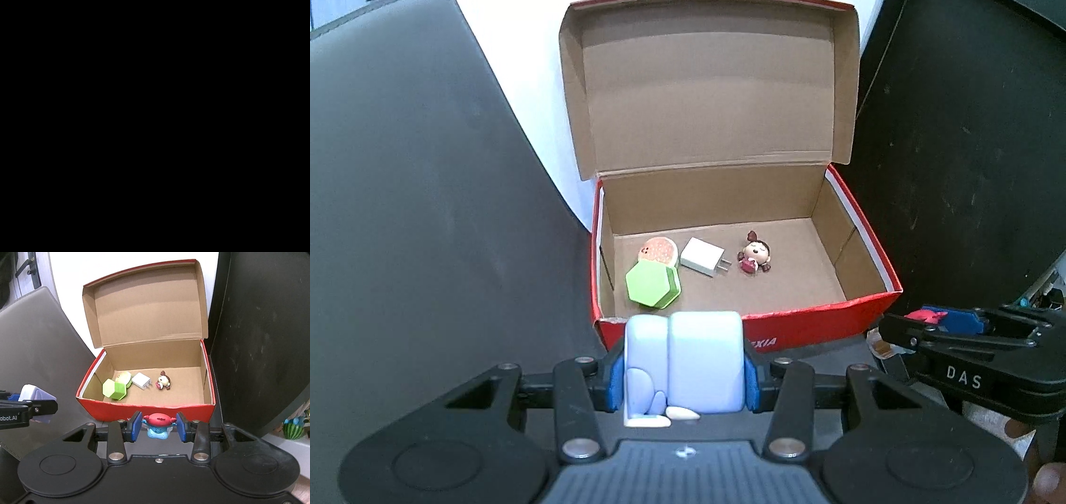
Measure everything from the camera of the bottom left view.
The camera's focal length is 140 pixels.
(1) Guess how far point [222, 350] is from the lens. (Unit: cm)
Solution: approx. 35.5 centimetres
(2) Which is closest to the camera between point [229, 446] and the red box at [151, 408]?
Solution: point [229, 446]
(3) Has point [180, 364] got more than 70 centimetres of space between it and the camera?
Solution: nope
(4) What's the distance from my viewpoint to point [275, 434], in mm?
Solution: approx. 190 millimetres
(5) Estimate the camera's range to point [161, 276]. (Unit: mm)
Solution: approx. 292 millimetres
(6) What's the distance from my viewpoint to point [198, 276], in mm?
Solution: approx. 273 millimetres
